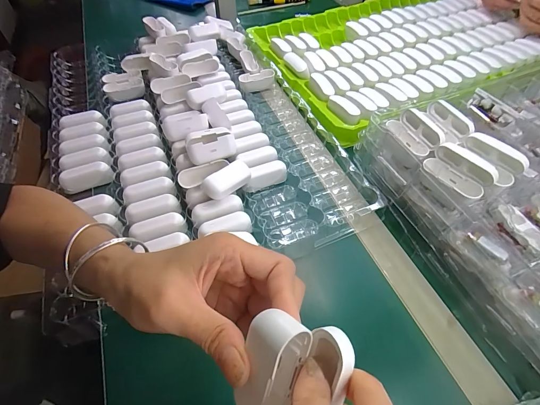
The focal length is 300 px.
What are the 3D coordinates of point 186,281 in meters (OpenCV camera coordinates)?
(-0.048, 0.045, 0.174)

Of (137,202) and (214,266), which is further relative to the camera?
(137,202)

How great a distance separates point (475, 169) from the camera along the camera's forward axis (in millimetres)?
313

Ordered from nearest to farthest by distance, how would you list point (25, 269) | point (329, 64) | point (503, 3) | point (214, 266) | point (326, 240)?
1. point (214, 266)
2. point (326, 240)
3. point (329, 64)
4. point (503, 3)
5. point (25, 269)

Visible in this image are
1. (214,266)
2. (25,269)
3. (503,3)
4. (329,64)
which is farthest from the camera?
(25,269)

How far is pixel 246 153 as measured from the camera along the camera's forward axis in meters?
0.42

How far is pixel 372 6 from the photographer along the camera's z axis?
0.71 meters

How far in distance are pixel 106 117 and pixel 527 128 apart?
1.987 ft

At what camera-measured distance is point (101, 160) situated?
1.373 ft

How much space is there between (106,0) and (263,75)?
61.2cm

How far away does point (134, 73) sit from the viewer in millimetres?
547

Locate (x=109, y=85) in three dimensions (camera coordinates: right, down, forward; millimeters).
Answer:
(-277, -203, 522)

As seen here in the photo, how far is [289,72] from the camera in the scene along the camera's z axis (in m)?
0.56

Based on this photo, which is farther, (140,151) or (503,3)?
(503,3)

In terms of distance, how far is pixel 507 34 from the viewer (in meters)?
0.60

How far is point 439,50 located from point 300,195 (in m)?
0.43

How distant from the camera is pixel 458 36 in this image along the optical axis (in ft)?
1.97

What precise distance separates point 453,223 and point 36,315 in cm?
88.9

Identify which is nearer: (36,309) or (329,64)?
(329,64)

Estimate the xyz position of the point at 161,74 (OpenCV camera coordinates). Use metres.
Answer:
(-0.180, -0.214, 0.503)

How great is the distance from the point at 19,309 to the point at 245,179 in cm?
69.5

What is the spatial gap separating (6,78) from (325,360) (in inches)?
53.49

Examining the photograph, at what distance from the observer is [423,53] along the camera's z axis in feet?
1.87
